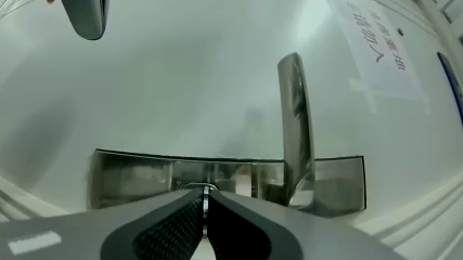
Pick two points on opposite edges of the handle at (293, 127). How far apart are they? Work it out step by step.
True size ~ 2.1 cm
Edges: (282, 128), (311, 127)
Size in the image = sqrt((311 - 282)**2 + (128 - 127)**2) = 29 px
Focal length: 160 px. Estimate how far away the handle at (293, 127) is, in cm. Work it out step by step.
Distance = focal length * true size / size in the image = 160 * 2.1 / 29 = 11.6 cm
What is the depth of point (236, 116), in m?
0.18
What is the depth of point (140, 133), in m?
0.17
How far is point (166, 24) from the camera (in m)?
0.23
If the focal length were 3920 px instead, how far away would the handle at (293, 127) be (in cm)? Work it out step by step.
Distance = focal length * true size / size in the image = 3920 * 2.1 / 29 = 283.9 cm
